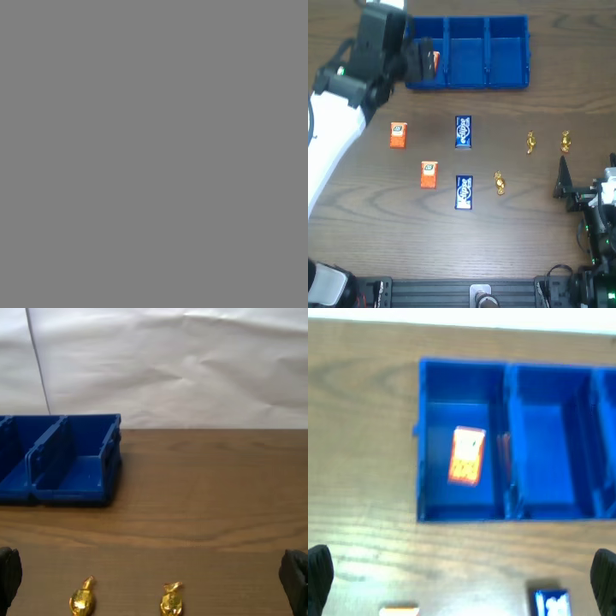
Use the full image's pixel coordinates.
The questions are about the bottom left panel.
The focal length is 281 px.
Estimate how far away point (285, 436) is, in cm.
56.7
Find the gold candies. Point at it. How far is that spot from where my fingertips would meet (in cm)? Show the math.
Where the fingertips would meet: pixel (154, 550), depth ≈ 9.9 cm
Gold candies: pixel (82, 597), depth ≈ 26.2 cm
Ahead = object depth - fingertip depth = 26.2 - 9.9 = 16.3 cm
Right of the fingertips ≈ -6.7 cm
Down from the fingertips ≈ 9.4 cm
Total distance = √(ahead² + right² + down²) = √(16.3² + (-6.7)² + 9.4²) = 20.0 cm
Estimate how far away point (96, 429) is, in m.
0.486
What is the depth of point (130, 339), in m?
0.521
